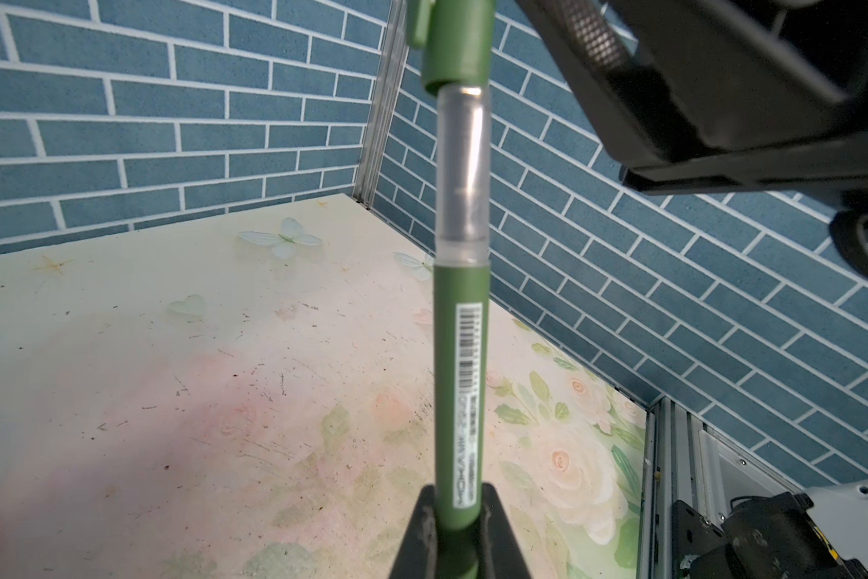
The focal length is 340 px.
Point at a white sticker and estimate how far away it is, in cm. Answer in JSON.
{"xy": [470, 310], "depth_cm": 7.0}
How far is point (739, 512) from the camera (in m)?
0.322
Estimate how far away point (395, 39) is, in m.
0.623
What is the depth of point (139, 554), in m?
0.241
